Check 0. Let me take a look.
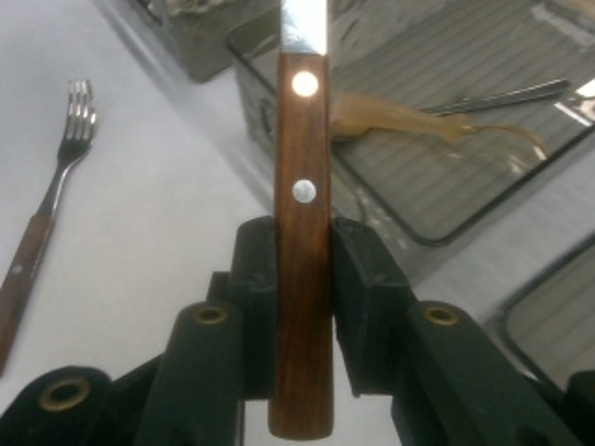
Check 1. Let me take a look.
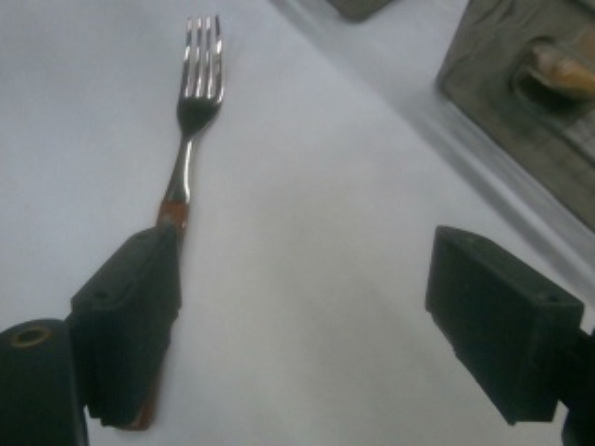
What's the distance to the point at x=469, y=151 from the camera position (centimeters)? 20
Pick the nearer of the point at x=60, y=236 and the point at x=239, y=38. point at x=60, y=236
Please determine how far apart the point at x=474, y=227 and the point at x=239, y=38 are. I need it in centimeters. 16
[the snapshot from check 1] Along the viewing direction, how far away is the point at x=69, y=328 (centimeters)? 6
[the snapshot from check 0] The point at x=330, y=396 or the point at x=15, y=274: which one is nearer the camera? point at x=330, y=396
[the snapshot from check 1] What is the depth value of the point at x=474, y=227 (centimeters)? 19
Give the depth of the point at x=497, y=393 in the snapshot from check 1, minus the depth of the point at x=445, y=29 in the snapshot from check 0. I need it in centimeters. -23
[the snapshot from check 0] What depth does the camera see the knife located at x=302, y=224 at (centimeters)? 9
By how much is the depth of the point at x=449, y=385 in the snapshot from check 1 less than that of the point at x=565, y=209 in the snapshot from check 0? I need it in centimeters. 8
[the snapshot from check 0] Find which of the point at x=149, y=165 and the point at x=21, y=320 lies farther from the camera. point at x=149, y=165
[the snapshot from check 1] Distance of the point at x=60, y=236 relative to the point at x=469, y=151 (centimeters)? 20
